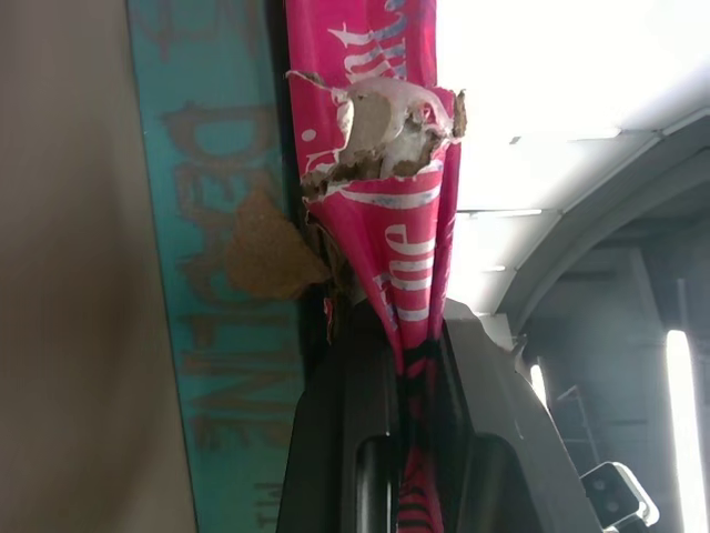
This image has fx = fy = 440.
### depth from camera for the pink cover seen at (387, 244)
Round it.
7 cm

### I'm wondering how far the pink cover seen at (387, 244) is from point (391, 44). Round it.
4 cm

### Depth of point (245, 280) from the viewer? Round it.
10 cm

